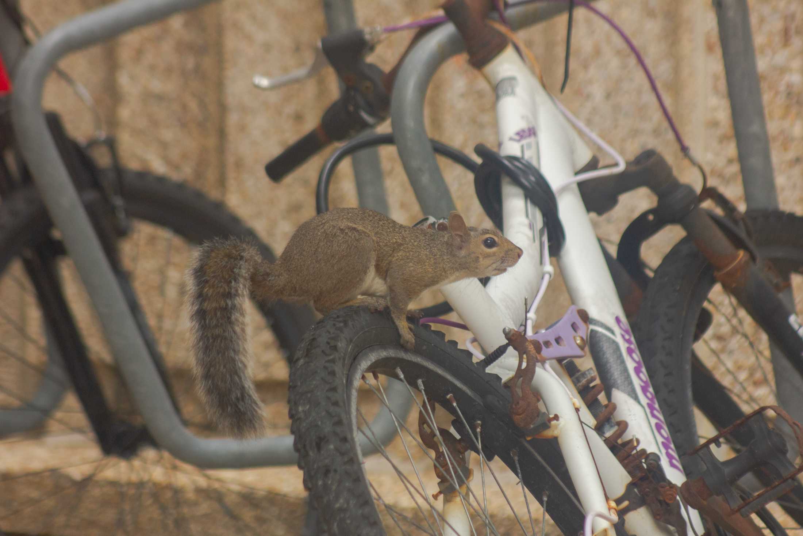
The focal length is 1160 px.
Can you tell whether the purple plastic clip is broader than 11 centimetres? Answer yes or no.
no
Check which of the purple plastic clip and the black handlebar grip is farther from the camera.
the black handlebar grip
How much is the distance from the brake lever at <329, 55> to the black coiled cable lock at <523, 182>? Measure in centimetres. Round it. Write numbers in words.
twenty-three centimetres
